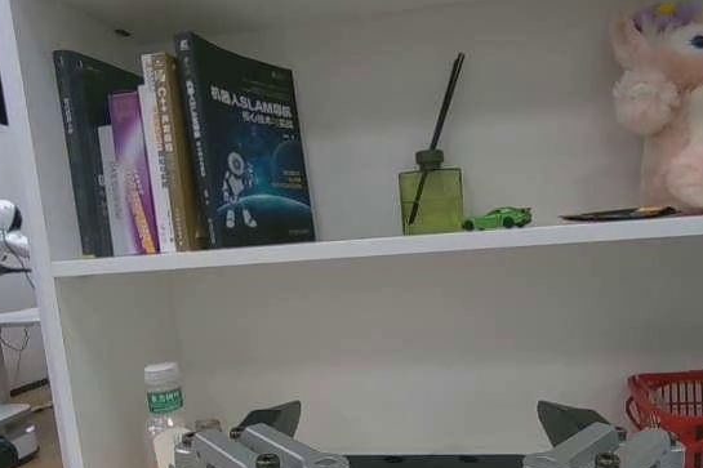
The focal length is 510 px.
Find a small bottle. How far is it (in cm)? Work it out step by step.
Position in the image: (439, 204)
Edges: (400, 193), (461, 189)
Size in pixels = sqrt((461 - 400)^2 + (193 - 189)^2) = 61 px
Actual size ≈ 8.6 cm
Depth = focal length * actual size / size in pixels = 510 * 8.6 / 61 = 71.9 cm
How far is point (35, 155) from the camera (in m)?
0.582
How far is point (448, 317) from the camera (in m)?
0.780
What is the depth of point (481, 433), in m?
0.797
